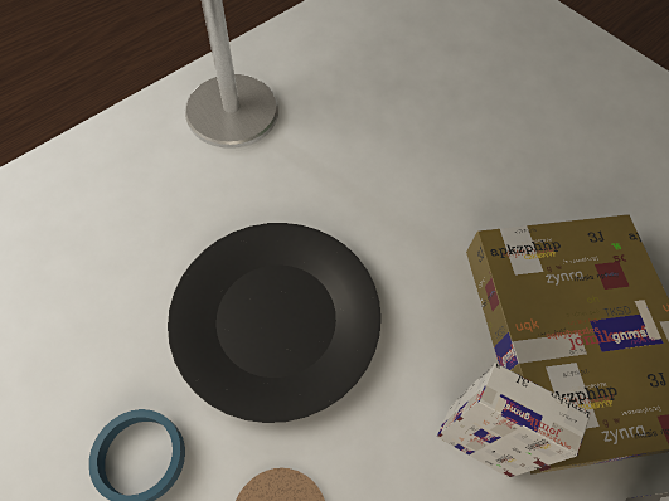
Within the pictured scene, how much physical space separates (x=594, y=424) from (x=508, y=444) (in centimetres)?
12.5

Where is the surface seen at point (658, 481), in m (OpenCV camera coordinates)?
(0.354, 0.253, 0.596)

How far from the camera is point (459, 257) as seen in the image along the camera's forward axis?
2.353ft

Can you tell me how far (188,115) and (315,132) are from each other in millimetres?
188

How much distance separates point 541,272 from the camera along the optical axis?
2.118ft

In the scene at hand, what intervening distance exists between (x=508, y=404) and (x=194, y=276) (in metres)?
0.397

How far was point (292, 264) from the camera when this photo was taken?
69.8 centimetres

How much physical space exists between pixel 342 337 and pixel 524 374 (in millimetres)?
209

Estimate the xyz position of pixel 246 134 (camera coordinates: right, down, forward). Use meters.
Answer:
(-0.128, -0.169, 0.784)

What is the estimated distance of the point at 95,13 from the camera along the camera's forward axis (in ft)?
7.378

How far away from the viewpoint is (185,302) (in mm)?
657

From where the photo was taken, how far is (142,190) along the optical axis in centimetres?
74.9

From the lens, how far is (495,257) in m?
0.653

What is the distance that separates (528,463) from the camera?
20.36 inches

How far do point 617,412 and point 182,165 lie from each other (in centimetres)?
62.3

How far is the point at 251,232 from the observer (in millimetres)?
703

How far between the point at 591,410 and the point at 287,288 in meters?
0.367

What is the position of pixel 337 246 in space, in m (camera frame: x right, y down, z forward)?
(0.003, -0.006, 0.697)
